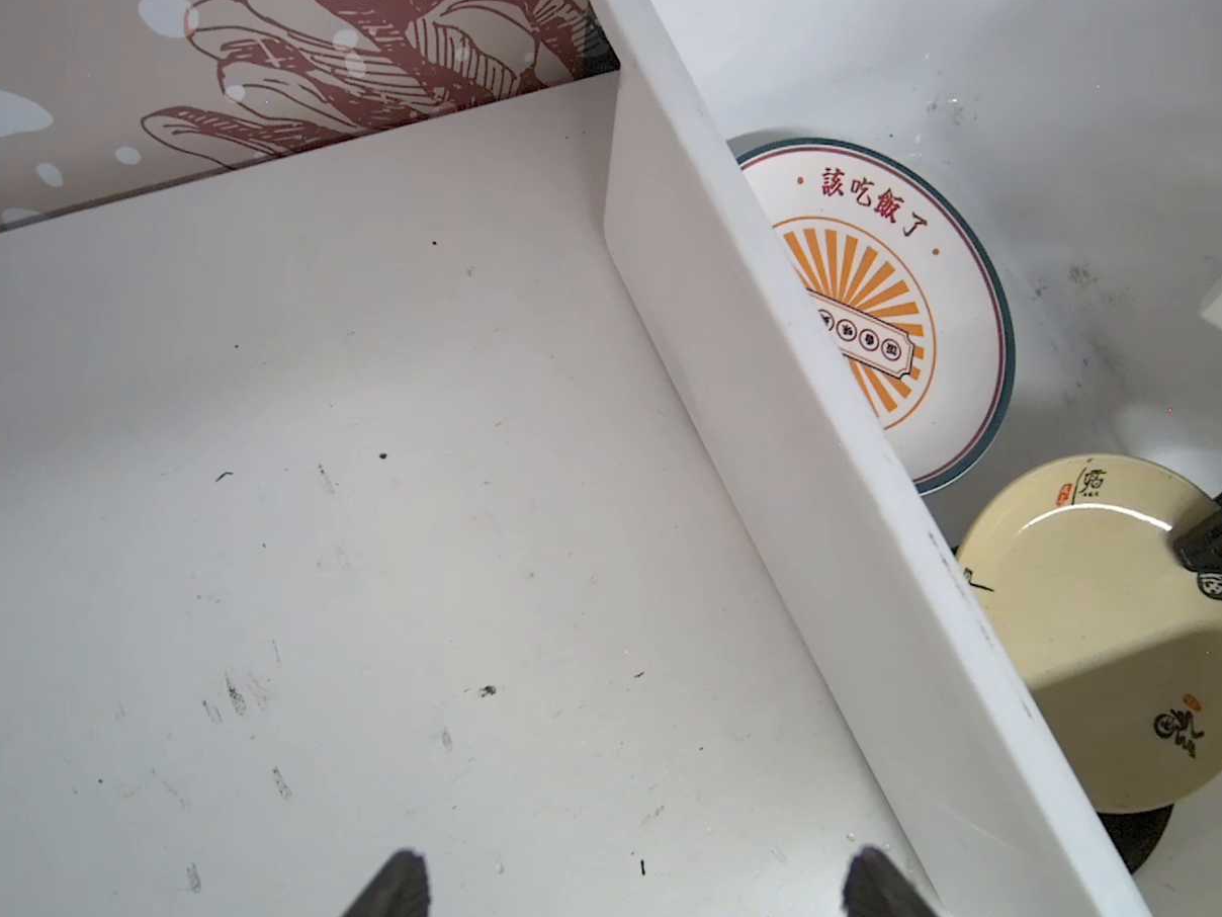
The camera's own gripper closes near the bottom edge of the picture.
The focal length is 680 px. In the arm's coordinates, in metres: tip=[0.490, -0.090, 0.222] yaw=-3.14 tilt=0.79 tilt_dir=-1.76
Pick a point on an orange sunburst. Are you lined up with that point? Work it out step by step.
Orange sunburst: pixel (877, 300)
Spot straight below the gripper: (530, 780)
Error right in the picture ≈ 0.167 m
Error up in the picture ≈ 0.216 m
Picture right, in the arm's axes = (cos(yaw), sin(yaw)) = (cos(-3.14), sin(-3.14)) = (-1.000, -0.002)
Picture up, in the arm's axes = (-sin(yaw), cos(yaw)) = (0.002, -1.000)
Move = error right × picture right + error up × picture up = 0.167 × (-1.000, -0.002) + 0.216 × (0.002, -1.000) = (-0.167, -0.216) m
Target = tip + move = (0.490, -0.090) + (-0.167, -0.216) = (0.323, -0.306) m
Length of the move = √((-0.167)² + (-0.216)²) = 0.273 m
Lined up (within 0.02 m)? 0.273 ≥ 0.02, so no
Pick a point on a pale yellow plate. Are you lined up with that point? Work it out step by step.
Pale yellow plate: pixel (1107, 656)
Spot straight below the gripper: (530, 780)
Error right in the picture ≈ 0.275 m
Error up in the picture ≈ 0.049 m
Picture right, in the arm's axes = (cos(yaw), sin(yaw)) = (cos(-3.14), sin(-3.14)) = (-1.000, -0.002)
Picture up, in the arm's axes = (-sin(yaw), cos(yaw)) = (0.002, -1.000)
Move = error right × picture right + error up × picture up = 0.275 × (-1.000, -0.002) + 0.049 × (0.002, -1.000) = (-0.275, -0.050) m
Target = tip + move = (0.490, -0.090) + (-0.275, -0.050) = (0.215, -0.140) m
Length of the move = √((-0.275)² + (-0.050)²) = 0.280 m
Lined up (within 0.02 m)? 0.280 ≥ 0.02, so no
